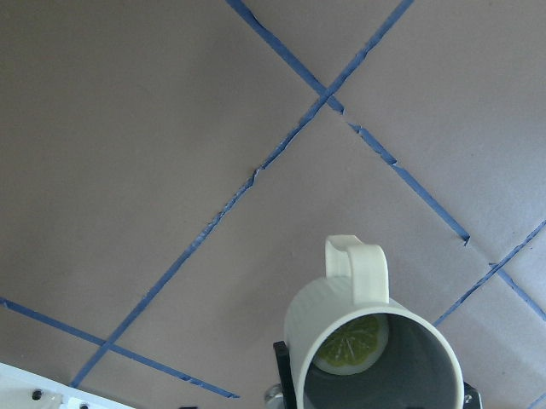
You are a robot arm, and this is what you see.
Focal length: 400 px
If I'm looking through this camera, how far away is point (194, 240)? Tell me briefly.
Along the camera's viewing axis, point (194, 240) is 407 mm out.
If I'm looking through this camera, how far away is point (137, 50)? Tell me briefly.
Along the camera's viewing axis, point (137, 50) is 332 mm out.
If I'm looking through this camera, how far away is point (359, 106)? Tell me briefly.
Along the camera's viewing axis, point (359, 106) is 396 mm out.
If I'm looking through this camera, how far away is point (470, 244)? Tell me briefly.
Along the camera's viewing axis, point (470, 244) is 500 mm out.
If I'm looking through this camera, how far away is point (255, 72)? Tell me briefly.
Along the camera's viewing axis, point (255, 72) is 360 mm out.
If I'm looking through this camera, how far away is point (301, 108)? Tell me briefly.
Along the camera's viewing axis, point (301, 108) is 383 mm out.
